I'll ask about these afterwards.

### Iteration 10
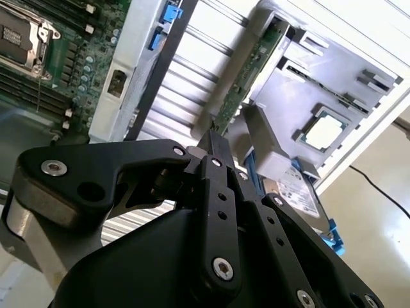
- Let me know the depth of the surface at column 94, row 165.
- roughly 7.8 centimetres
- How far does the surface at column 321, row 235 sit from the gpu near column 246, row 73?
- roughly 20.5 centimetres
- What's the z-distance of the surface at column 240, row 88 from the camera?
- roughly 29.5 centimetres
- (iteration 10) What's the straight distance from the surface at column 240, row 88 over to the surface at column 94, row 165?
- roughly 24.2 centimetres
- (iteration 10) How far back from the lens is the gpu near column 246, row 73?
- roughly 29.6 centimetres

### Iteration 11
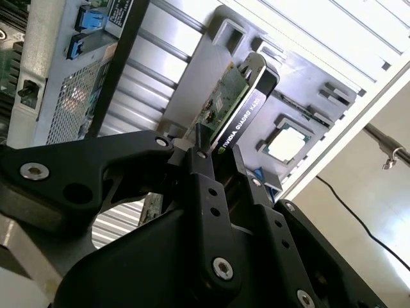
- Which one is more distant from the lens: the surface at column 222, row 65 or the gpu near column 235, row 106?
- the surface at column 222, row 65

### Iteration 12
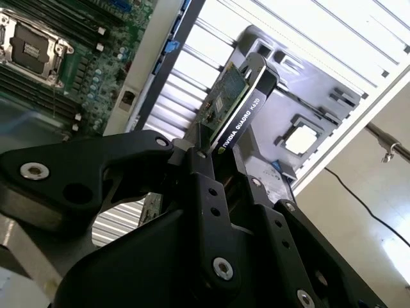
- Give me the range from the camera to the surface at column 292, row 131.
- roughly 42.1 centimetres
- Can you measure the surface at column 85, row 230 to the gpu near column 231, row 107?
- roughly 8.9 centimetres
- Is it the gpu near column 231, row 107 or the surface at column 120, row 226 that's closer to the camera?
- the gpu near column 231, row 107
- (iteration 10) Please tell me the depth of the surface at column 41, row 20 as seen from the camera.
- roughly 29.1 centimetres

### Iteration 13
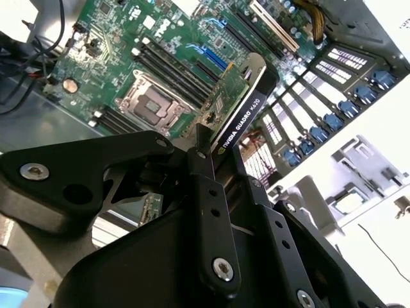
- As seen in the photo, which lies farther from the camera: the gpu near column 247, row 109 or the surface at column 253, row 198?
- the gpu near column 247, row 109

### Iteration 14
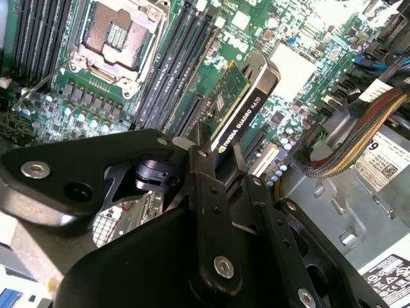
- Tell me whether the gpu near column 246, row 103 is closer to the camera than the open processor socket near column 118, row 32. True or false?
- true
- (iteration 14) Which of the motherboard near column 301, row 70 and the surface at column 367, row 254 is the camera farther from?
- the motherboard near column 301, row 70
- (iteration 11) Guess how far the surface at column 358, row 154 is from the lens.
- roughly 139.5 centimetres
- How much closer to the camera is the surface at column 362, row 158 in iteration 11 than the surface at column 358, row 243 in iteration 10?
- 41.5 centimetres
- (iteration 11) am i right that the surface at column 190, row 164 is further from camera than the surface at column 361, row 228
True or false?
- false
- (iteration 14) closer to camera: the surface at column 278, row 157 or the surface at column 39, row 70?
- the surface at column 39, row 70
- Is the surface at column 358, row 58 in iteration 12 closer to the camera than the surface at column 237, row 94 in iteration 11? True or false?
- false
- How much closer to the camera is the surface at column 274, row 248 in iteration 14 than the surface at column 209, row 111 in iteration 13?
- 8.8 centimetres
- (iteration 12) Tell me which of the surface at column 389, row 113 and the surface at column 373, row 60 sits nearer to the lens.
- the surface at column 373, row 60
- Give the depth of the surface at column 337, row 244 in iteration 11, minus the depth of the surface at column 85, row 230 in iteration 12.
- 172.0 centimetres
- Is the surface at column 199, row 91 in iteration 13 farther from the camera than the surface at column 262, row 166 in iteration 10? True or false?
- true
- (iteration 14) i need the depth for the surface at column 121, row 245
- roughly 6.4 centimetres
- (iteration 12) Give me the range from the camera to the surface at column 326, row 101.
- roughly 40.3 centimetres
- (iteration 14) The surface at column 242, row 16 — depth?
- roughly 23.0 centimetres
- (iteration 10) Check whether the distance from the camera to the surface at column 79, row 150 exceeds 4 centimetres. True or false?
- true
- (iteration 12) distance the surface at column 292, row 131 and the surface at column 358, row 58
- roughly 14.3 centimetres
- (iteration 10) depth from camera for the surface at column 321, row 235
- roughly 28.5 centimetres
